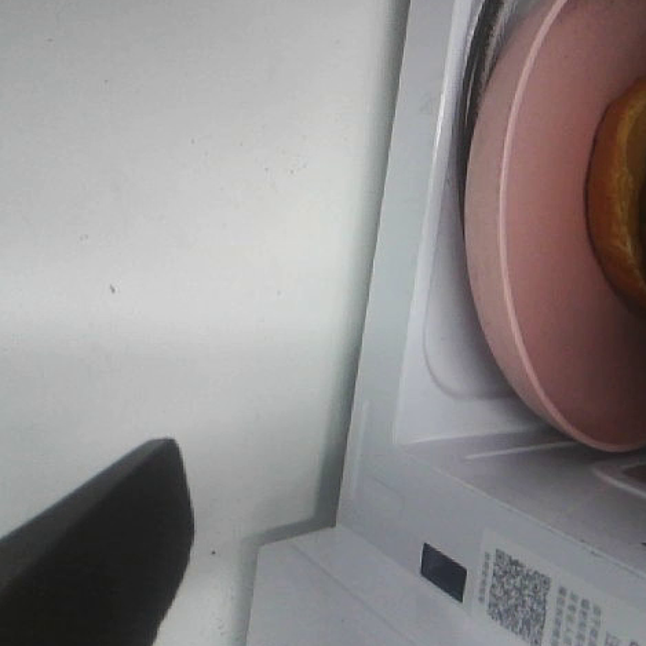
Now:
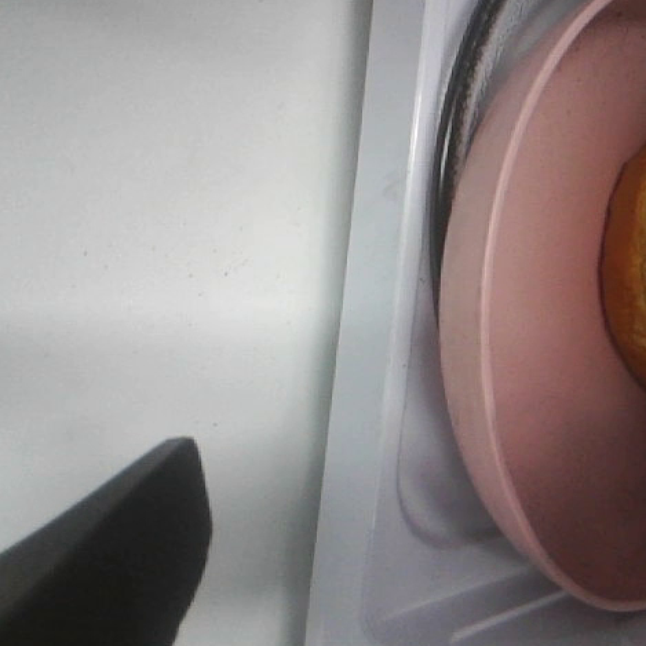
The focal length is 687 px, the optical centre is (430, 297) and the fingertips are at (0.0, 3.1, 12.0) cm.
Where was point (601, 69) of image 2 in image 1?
[592, 24]
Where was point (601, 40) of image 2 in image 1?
[593, 1]
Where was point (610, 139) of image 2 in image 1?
[598, 81]
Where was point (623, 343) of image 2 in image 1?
[602, 248]
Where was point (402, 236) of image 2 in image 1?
[435, 142]
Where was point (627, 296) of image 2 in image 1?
[607, 205]
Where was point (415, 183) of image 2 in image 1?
[445, 98]
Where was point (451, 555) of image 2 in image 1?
[464, 405]
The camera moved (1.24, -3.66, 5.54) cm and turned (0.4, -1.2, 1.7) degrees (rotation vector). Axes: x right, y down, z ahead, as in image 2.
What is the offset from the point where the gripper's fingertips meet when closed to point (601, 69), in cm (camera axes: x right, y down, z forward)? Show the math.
Match in image 1: (592, 24)
Lens distortion: small
Without the rotation = (592, 24) rotated by (-0.4, 1.2, -1.7) degrees = (599, 23)
Parallax in y = 23 - 69 = -46 px
Pixels from centre = 23 - 297 = -274 px
Depth = (focal length · move down - pixels from centre · move ahead) / parallax = (687 · (-3.66) - (-274) · 5.54) / (-46) = (-2514.42 - (-1517.96)) / (-46) = -996.46 / (-46) = 21.7 cm
Right of the camera = (x - centre x) · depth / focal length = (601 - 430) · 21.7 / 687 = 5.4 cm
Down from the camera = (y - centre y) · depth / focal length = (69 - 297) · 21.7 / 687 = -7.2 cm
From the fingertips = (right, down, depth) - fingertips = (5.4, -7.2, 21.7) - (0.0, 3.1, 12.0) = (5.4, -10.3, 9.7) cm
Would closing now pinch that exact spot? no
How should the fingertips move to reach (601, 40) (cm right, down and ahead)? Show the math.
Match in image 1: (593, 1)
Lens distortion: small
Without the rotation = (593, 1) rotated by (-0.4, 1.2, -1.7) degrees = (599, 0)
Parallax in y = 0 - 40 = -40 px
Pixels from centre = 0 - 297 = -297 px
Depth = (focal length · move down - pixels from centre · move ahead) / parallax = (687 · (-3.66) - (-297) · 5.54) / (-40) = (-2514.42 - (-1645.38)) / (-40) = -869.04 / (-40) = 21.7 cm
Right of the camera = (x - centre x) · depth / focal length = (601 - 430) · 21.7 / 687 = 5.4 cm
Down from the camera = (y - centre y) · depth / focal length = (40 - 297) · 21.7 / 687 = -8.1 cm
From the fingertips = (right, down, depth) - fingertips = (5.4, -8.1, 21.7) - (0.0, 3.1, 12.0) = (5.4, -11.2, 9.7) cm
Would closing now pinch that exact spot? no
